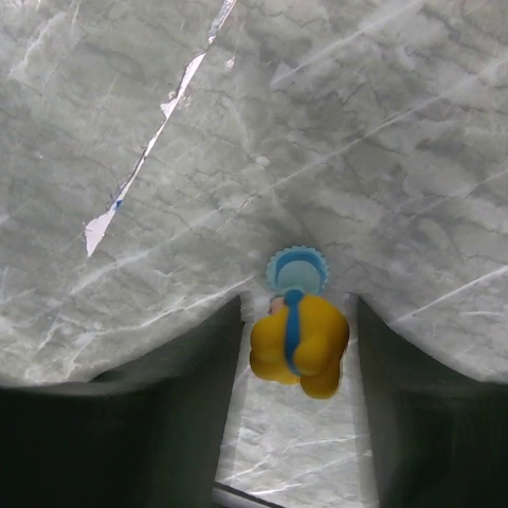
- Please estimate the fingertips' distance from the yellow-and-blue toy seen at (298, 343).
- The fingertips are 0.029 meters from the yellow-and-blue toy seen at (298, 343).
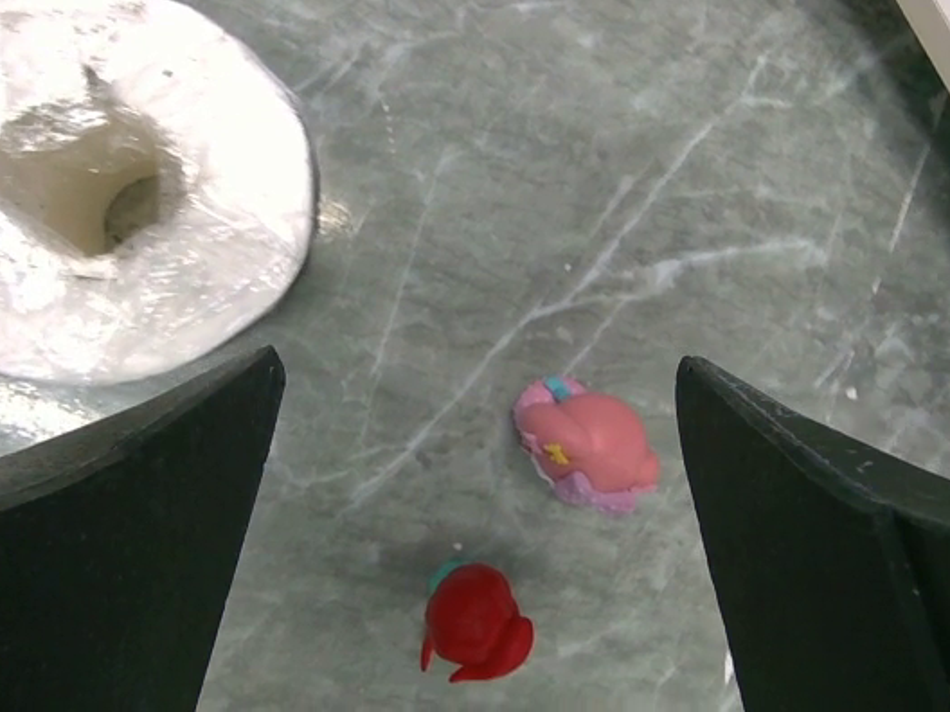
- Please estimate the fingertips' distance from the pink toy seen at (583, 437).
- The fingertips are 0.113 meters from the pink toy seen at (583, 437).
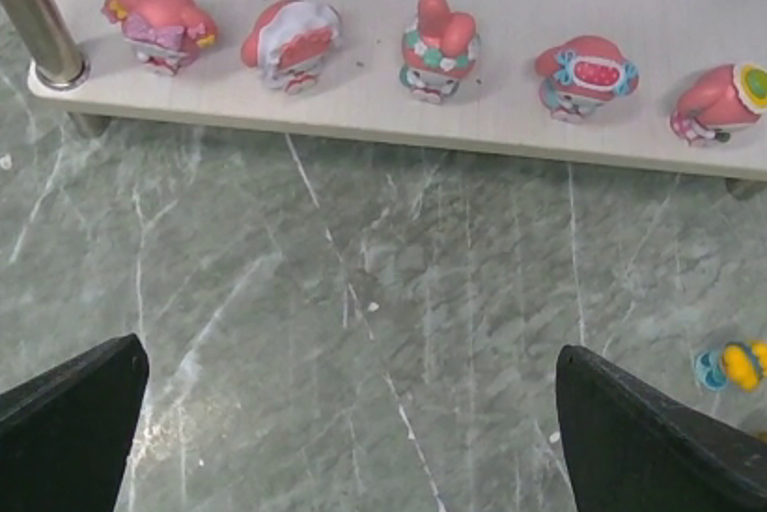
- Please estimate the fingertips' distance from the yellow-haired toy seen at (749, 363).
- The fingertips are 0.379 meters from the yellow-haired toy seen at (749, 363).
